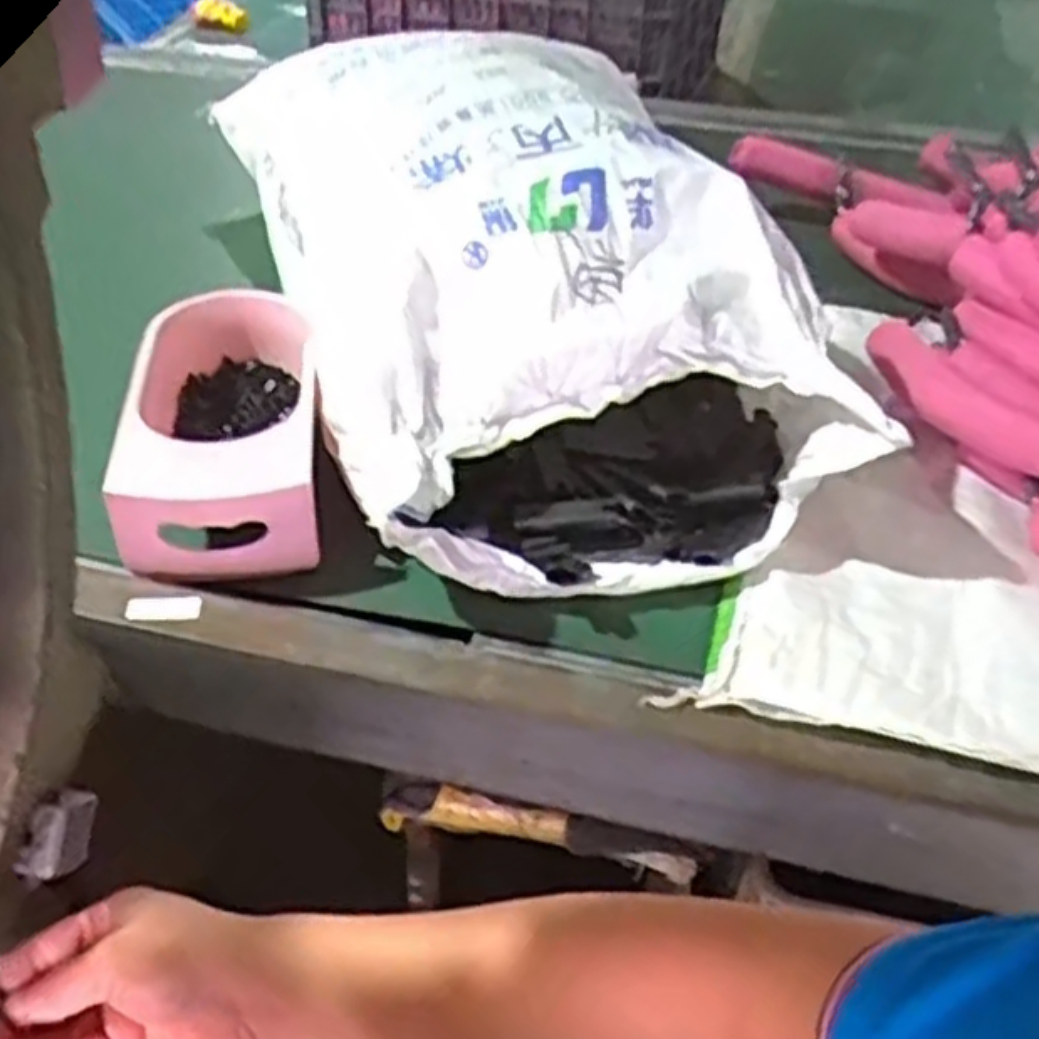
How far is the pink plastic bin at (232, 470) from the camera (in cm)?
95.5
